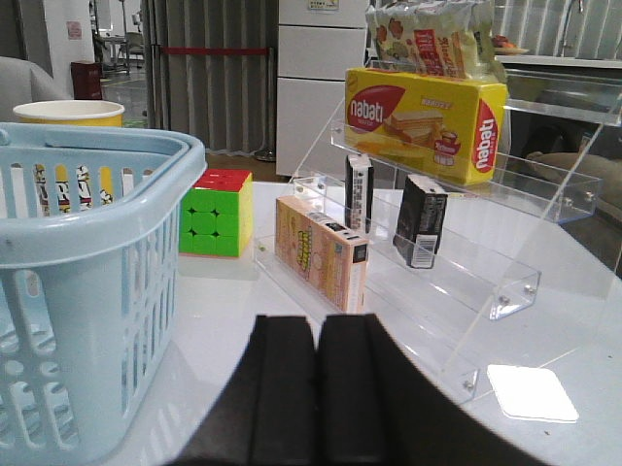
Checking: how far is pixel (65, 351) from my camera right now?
10.4 inches
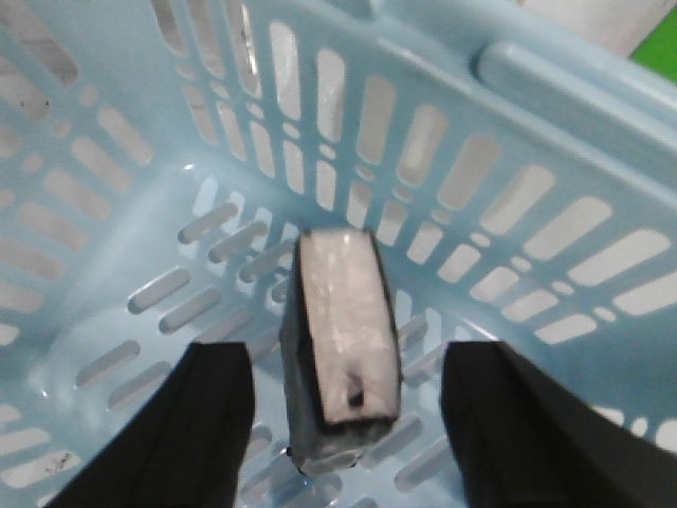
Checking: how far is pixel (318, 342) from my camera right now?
4.1 inches
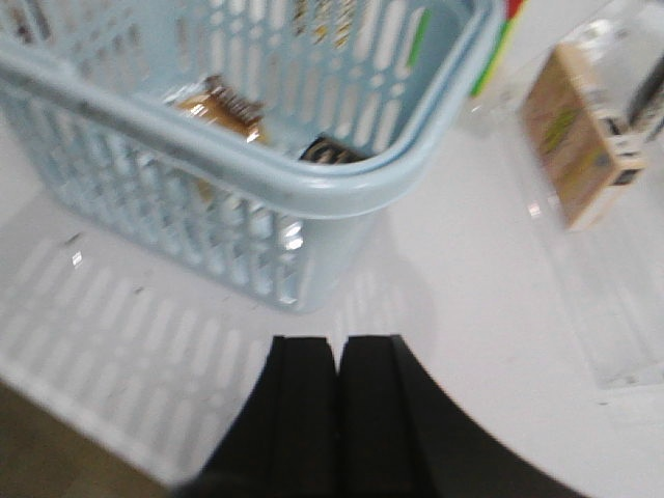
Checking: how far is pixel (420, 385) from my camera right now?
3.6 inches
